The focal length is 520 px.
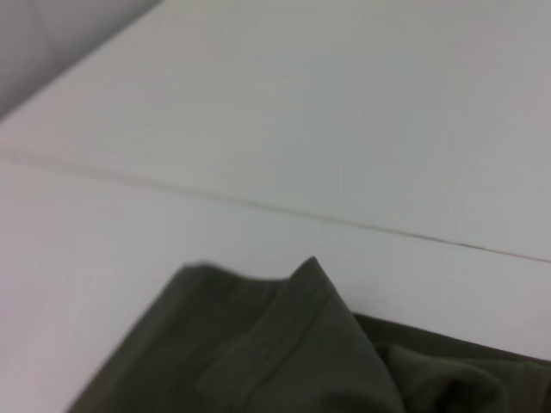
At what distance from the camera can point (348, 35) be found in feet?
2.086

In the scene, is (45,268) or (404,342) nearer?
(404,342)

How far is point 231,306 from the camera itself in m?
0.355

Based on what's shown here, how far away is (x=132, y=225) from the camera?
0.464 m

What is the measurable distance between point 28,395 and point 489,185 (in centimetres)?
35.4

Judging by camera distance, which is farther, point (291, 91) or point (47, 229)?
point (291, 91)

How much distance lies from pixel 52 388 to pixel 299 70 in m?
0.411

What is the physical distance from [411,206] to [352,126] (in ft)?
0.422

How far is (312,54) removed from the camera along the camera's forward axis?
621 mm

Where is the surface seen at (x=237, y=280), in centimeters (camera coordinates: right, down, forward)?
(-3.1, 5.3, 37.5)

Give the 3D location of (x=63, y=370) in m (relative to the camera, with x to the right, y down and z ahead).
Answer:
(-0.149, 0.111, 0.361)

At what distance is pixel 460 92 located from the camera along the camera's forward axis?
0.487 m

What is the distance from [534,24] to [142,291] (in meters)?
0.475

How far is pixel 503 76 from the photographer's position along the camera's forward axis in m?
0.490

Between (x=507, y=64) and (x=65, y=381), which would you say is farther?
(x=507, y=64)

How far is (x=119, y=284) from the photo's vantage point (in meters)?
0.411

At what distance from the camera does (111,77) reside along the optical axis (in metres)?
0.722

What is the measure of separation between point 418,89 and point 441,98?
29 mm

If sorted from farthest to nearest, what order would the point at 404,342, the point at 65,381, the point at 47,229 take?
1. the point at 47,229
2. the point at 65,381
3. the point at 404,342

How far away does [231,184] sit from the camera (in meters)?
0.468

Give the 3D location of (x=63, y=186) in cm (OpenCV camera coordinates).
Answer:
(-22.5, -2.2, 54.4)

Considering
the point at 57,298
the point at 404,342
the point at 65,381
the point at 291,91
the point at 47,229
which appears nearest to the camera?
the point at 404,342

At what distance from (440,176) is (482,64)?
173mm
